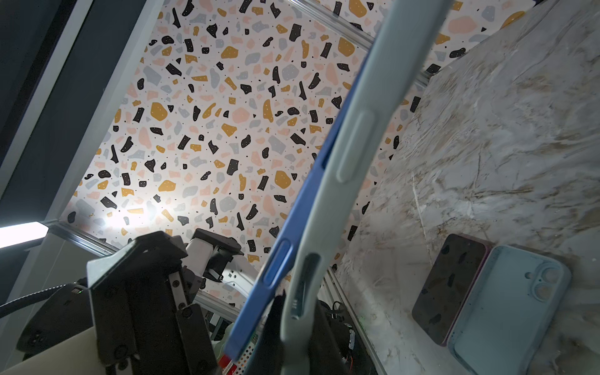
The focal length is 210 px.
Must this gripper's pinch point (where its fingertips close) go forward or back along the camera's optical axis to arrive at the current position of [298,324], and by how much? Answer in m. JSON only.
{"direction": "back", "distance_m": 0.028}

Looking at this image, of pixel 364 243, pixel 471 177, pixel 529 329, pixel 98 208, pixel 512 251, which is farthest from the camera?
pixel 98 208

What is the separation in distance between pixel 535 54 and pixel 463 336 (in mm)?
456

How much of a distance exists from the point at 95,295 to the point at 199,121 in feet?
2.353

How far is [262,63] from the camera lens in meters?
0.766

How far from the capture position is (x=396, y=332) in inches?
14.56

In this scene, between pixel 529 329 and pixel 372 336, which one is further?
pixel 372 336

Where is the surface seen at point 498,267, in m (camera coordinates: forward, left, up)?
(0.269, -0.259, -0.099)

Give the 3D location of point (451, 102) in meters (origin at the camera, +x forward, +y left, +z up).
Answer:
(0.539, -0.399, 0.201)

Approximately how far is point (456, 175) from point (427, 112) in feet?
1.003

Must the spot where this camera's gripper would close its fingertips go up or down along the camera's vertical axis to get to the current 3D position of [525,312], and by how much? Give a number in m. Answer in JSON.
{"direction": "down", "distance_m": 0.077}

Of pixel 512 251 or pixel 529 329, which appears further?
pixel 512 251

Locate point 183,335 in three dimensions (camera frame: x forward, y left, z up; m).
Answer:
(0.169, 0.090, -0.113)

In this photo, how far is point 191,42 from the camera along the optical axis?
0.760 meters

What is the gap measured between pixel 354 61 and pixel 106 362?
2.921 feet

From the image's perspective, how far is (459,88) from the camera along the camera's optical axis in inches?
20.85

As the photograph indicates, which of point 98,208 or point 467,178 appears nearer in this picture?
point 467,178

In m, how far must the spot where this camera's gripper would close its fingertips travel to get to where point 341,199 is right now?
0.062

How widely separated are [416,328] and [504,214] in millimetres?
207

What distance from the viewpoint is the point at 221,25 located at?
75.6 cm

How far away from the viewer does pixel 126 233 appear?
750 mm

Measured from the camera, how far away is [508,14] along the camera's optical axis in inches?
18.91

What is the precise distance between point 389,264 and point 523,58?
447mm

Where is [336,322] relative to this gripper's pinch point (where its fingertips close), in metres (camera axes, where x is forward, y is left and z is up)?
(0.379, -0.093, -0.238)

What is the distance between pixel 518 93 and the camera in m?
0.362

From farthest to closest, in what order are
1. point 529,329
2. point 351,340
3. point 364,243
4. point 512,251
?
point 364,243 → point 351,340 → point 512,251 → point 529,329

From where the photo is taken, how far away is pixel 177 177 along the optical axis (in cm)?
76.6
